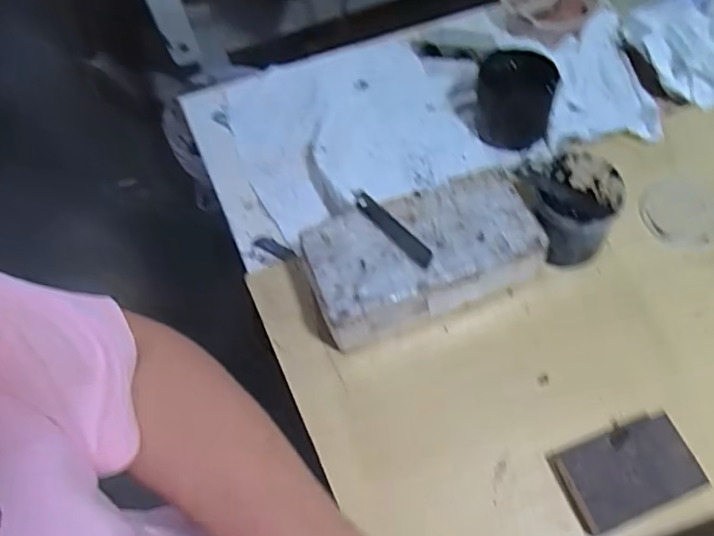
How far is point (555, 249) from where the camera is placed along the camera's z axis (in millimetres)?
531

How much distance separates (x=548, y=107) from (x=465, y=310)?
26.1 centimetres

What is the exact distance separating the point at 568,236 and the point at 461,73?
0.310 meters

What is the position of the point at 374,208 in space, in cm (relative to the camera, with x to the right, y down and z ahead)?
(1.9, -4.9, 53.6)

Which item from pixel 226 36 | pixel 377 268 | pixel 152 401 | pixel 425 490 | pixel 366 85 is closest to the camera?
pixel 152 401

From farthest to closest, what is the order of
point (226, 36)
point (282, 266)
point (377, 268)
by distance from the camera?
point (226, 36), point (282, 266), point (377, 268)

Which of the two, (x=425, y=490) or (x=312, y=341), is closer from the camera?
(x=425, y=490)

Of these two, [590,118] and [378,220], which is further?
[590,118]

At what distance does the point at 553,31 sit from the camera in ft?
2.389

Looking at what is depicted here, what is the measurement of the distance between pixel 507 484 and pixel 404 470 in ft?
0.286

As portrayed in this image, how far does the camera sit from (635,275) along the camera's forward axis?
1.792 ft

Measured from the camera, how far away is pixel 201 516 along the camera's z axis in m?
0.294

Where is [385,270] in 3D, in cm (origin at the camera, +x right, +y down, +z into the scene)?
(2.7, 0.4, 50.5)

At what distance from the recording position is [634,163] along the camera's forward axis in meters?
0.620

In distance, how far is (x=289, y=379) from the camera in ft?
1.723

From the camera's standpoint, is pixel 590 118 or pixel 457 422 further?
pixel 590 118

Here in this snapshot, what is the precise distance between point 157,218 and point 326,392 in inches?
64.41

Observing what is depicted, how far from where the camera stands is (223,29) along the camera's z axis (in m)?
1.600

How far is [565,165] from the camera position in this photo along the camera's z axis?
1.811 ft

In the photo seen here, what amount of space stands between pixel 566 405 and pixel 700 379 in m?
0.127

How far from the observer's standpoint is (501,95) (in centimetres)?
66.7

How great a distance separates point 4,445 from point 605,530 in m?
0.397

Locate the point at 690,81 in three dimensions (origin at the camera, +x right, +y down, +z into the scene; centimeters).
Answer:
(38.9, -21.5, 66.5)
